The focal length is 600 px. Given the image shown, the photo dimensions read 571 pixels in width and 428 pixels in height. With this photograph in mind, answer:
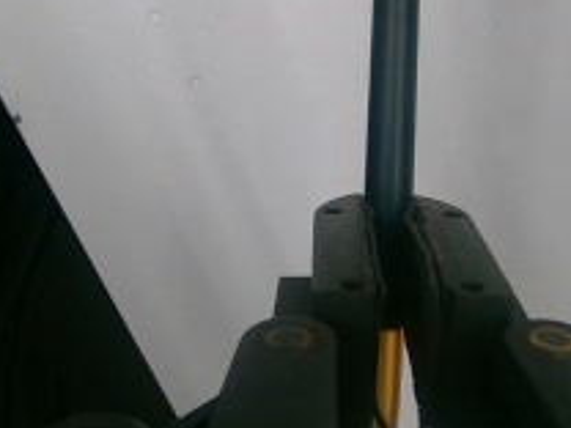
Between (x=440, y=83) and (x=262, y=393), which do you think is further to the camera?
(x=440, y=83)

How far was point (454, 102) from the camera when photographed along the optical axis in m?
0.18

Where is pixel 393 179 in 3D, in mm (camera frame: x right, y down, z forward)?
(19, -6, 103)

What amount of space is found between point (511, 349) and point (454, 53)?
12.7 centimetres

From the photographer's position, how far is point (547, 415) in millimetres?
60

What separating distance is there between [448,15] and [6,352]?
10.20 inches

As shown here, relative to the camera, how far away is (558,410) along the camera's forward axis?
0.06 m

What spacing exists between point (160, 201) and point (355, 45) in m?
0.08

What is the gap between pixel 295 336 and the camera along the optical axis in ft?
0.25

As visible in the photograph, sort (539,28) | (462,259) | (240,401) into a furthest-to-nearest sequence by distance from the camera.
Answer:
1. (539,28)
2. (462,259)
3. (240,401)

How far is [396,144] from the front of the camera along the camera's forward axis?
100 millimetres

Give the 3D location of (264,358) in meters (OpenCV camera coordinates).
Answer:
(-0.002, 0.017, 0.071)

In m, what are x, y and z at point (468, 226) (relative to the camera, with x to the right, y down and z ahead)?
(0.030, 0.002, 0.096)

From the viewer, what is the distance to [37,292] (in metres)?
0.30

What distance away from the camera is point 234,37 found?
184 millimetres

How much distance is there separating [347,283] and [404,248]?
0.02m

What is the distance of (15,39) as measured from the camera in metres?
0.19

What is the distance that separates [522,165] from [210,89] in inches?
3.94

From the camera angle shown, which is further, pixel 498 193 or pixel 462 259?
pixel 498 193

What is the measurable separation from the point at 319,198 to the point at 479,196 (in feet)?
0.17

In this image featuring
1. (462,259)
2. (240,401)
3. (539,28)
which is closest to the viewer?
(240,401)

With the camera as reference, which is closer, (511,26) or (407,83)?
(407,83)

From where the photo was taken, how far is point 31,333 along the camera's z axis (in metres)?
0.30
